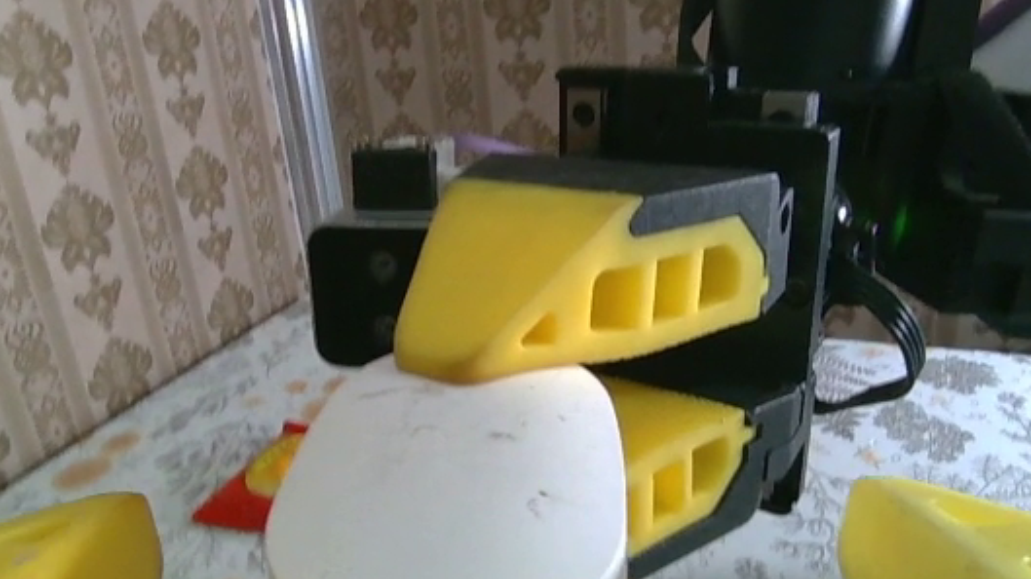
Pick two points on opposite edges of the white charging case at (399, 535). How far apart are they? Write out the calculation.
Actual size ≈ 3.7 cm
Endpoints: (266, 535), (624, 535)
Size in pixels = 624 - 266 = 358 px
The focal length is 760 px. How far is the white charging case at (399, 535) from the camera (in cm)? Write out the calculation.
Depth = focal length · actual size / size in pixels = 760 · 3.7 / 358 = 7.9 cm
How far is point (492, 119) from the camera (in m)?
0.77
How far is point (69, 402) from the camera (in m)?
0.61
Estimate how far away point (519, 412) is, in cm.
9.4
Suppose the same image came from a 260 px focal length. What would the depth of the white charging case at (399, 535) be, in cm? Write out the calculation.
Depth = focal length · actual size / size in pixels = 260 · 3.7 / 358 = 2.7 cm
